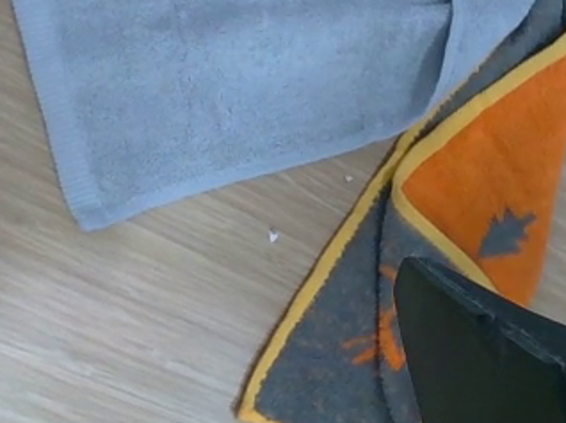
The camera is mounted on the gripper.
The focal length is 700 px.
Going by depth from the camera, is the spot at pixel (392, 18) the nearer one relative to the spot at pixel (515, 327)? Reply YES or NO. NO
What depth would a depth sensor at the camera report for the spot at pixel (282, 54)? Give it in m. 0.355
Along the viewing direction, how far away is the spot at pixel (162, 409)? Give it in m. 0.344
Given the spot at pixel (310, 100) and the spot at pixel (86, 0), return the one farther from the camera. spot at pixel (310, 100)
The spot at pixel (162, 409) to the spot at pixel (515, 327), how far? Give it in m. 0.269
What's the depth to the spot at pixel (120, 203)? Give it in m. 0.326
